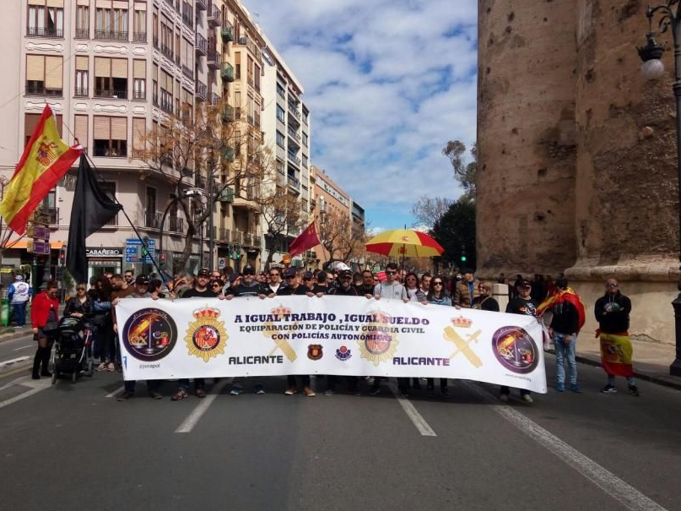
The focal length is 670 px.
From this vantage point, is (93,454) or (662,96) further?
(662,96)

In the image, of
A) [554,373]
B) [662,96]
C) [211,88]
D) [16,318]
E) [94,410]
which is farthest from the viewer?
[211,88]

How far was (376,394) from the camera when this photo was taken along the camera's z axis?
31.5 feet

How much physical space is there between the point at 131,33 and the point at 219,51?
50.9 ft

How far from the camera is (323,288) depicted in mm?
10695

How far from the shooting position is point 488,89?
1247 inches

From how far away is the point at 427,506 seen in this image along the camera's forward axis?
4.80 meters

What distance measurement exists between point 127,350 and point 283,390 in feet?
7.45

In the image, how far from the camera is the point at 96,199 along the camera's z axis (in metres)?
11.7

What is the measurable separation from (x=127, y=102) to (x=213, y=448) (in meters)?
36.6

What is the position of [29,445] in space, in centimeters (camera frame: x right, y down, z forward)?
(-305, 187, 652)

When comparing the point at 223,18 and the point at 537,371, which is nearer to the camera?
the point at 537,371

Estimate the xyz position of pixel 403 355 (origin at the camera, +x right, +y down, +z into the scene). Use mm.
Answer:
(874, 1377, 9252)

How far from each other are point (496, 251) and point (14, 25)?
30.5 metres

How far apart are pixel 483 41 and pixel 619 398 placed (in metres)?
25.6

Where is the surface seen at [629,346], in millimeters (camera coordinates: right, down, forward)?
(4351, 1374, 10149)

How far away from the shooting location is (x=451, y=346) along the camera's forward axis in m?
9.18

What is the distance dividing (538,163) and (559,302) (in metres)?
20.3

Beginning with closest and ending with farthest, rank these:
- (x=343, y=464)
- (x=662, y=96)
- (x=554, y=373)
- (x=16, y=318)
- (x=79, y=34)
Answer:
(x=343, y=464), (x=554, y=373), (x=662, y=96), (x=16, y=318), (x=79, y=34)

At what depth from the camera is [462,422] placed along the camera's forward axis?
7.78 m

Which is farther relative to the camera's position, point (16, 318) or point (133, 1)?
point (133, 1)

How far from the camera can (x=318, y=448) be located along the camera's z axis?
639 cm

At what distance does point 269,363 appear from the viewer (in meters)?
9.26
